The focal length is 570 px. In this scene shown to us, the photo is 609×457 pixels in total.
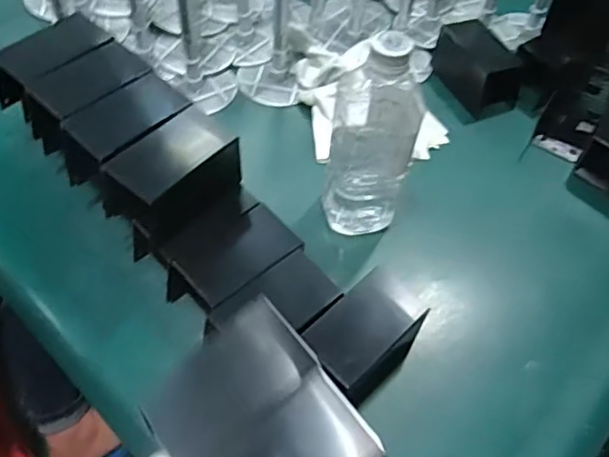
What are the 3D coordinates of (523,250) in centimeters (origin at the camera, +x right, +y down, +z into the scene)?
(21.0, 2.1, 54.3)

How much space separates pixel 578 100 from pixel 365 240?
35.7 centimetres

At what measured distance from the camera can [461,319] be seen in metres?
0.500

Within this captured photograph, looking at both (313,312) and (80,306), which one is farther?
(80,306)

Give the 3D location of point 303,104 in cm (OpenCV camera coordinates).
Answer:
(-0.1, -14.0, 64.7)

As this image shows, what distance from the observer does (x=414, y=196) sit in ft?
1.915

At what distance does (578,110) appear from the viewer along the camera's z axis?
2.276 ft

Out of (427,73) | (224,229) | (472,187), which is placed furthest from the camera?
(427,73)

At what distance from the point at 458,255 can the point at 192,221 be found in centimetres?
25.1

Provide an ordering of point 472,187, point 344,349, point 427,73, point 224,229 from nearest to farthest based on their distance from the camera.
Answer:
1. point 344,349
2. point 224,229
3. point 472,187
4. point 427,73

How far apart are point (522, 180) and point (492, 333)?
194 millimetres

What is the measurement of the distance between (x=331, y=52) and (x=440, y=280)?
30.8 centimetres

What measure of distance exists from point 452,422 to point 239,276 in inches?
7.96

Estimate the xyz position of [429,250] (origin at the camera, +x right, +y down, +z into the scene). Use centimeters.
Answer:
(12.0, 2.1, 54.5)

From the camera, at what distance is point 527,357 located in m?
0.472

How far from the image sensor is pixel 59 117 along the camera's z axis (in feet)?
1.510

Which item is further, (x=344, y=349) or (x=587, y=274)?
(x=587, y=274)

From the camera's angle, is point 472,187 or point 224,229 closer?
point 224,229

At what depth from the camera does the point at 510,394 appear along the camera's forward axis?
45.4 cm

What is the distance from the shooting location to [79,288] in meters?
0.503

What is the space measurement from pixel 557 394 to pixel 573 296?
0.316 ft

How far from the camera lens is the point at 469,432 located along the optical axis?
438 millimetres

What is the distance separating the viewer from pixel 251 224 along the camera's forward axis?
0.484 metres
